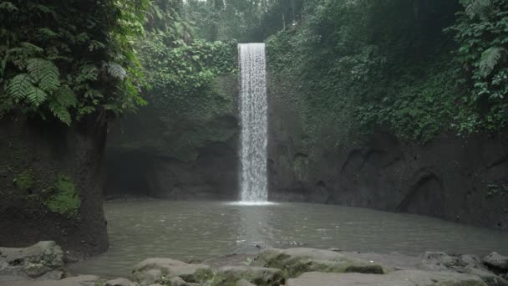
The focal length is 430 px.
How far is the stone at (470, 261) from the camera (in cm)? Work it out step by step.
Edges: (459, 259), (481, 261)
Actual size ≈ 33.3 cm
Apparent size = √((481 - 459)² + (261 - 259)²) = 22 px
Distance from the camera = focal length · actual size / apparent size = 430 · 33.3 / 22 = 650.9 cm
